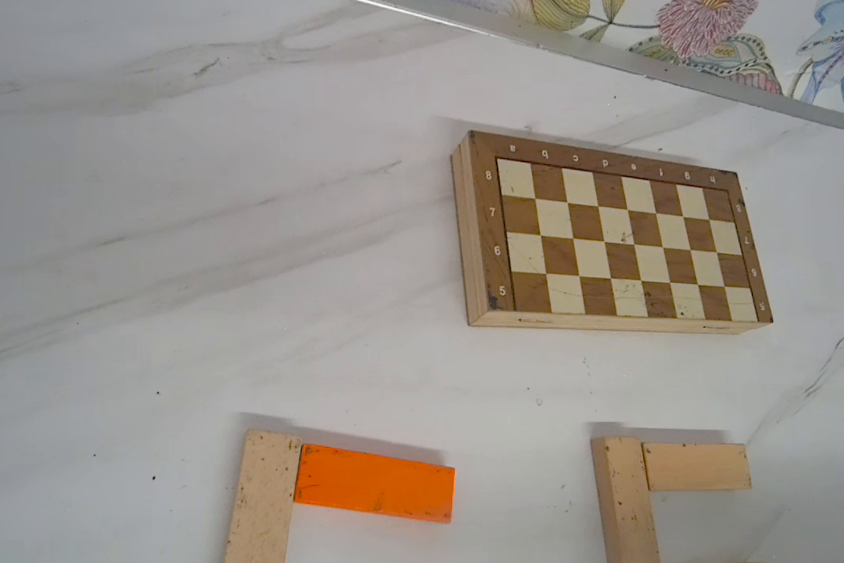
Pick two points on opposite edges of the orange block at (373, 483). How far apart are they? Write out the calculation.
Physical span ≈ 8.7 cm
Edge pixels: (298, 473), (452, 494)
Span in pixels = √((452 − 298)² + (494 − 473)²) = 155 px
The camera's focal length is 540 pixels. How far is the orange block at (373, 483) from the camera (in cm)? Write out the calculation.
Distance = focal length × physical span ÷ span in pixels = 540 × 8.7 ÷ 155 = 30.3 cm
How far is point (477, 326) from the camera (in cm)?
35.5
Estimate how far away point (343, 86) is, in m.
0.373
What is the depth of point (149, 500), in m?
0.269
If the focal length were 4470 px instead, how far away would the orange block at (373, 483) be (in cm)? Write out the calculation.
Distance = focal length × physical span ÷ span in pixels = 4470 × 8.7 ÷ 155 = 250.9 cm
